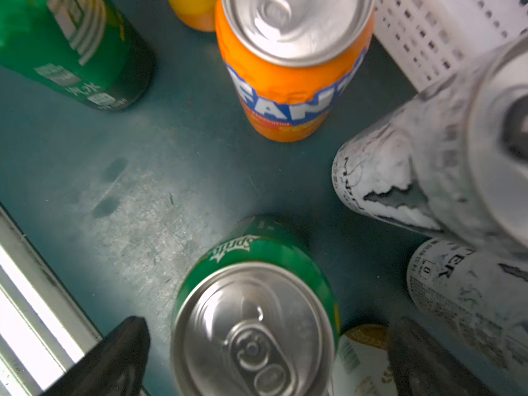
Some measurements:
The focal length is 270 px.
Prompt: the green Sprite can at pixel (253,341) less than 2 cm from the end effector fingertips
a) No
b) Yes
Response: b)

